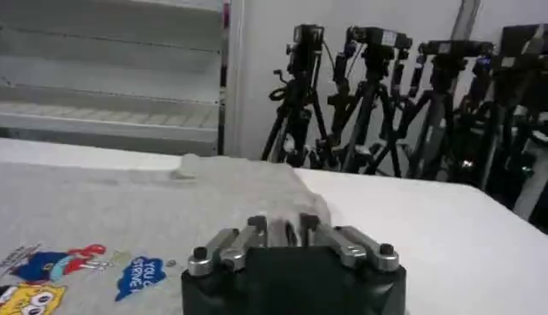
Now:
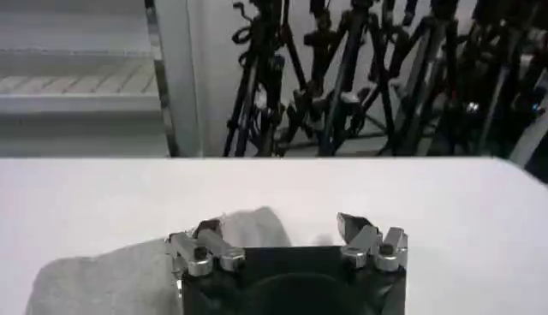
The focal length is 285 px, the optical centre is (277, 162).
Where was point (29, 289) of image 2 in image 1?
[170, 209]
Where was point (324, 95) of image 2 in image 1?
[341, 145]
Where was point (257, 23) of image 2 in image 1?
[291, 85]
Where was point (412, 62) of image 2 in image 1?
[418, 127]
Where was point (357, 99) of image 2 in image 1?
[369, 152]
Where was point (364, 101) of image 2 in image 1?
[375, 155]
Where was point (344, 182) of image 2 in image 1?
[353, 186]
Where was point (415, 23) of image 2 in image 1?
[419, 95]
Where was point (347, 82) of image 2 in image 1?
[361, 136]
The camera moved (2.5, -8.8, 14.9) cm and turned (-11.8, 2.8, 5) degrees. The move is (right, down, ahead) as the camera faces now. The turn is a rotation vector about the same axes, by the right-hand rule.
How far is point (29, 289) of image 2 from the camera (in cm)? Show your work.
In image 1: (170, 209)
Lens distortion: small
Without the rotation = (170, 209) rotated by (11.8, -2.8, -5) degrees = (158, 160)
Disparity in x = 158 - 29 = 129 px
Pixels from centre = 158 - 277 = -119 px
Depth = (focal length * move right - pixels from centre * move ahead) / disparity = (285 * 2.5 - (-119) * 14.9) / 129 = (712.5 - (-1773.1)) / 129 = 2485.6 / 129 = 19.3 cm
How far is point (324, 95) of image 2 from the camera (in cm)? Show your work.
In image 1: (341, 145)
Lens distortion: small
Without the rotation = (341, 145) rotated by (11.8, -2.8, -5) degrees = (324, 80)
Disparity in y = 80 - 95 = -15 px
Pixels from centre = 80 - 162 = -82 px
Depth = (focal length * move down - pixels from centre * move ahead) / disparity = (285 * (-8.8) - (-82) * 14.9) / (-15) = (-2508 - (-1221.8)) / (-15) = -1286.2 / (-15) = 85.7 cm
